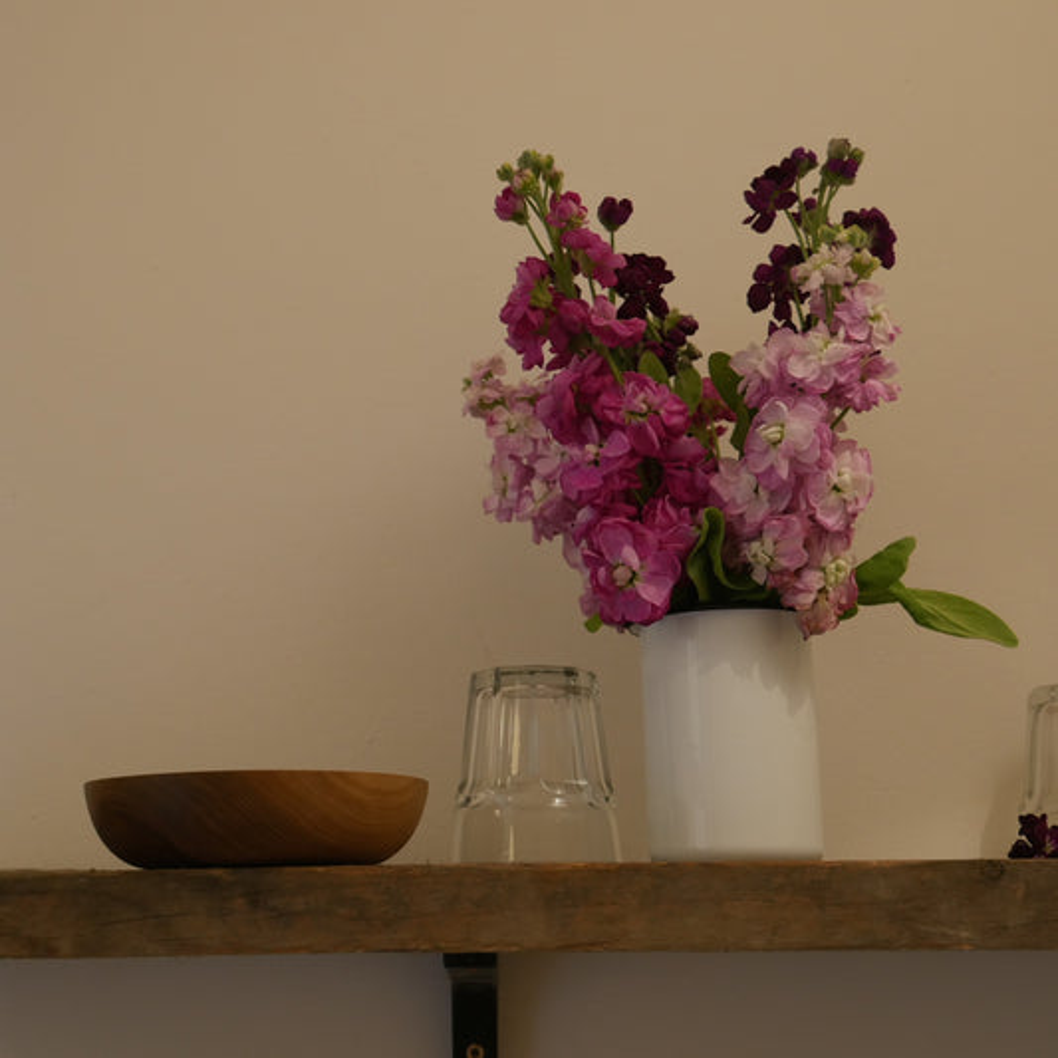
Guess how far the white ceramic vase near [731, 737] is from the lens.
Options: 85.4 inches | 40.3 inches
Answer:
40.3 inches
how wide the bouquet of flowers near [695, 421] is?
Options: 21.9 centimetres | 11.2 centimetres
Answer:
21.9 centimetres
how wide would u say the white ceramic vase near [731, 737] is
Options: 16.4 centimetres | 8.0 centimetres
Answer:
8.0 centimetres
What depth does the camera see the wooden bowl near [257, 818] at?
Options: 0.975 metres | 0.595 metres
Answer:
0.975 metres
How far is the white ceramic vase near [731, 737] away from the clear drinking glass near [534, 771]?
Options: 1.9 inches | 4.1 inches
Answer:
4.1 inches
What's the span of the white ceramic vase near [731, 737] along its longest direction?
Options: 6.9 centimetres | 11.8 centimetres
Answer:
11.8 centimetres
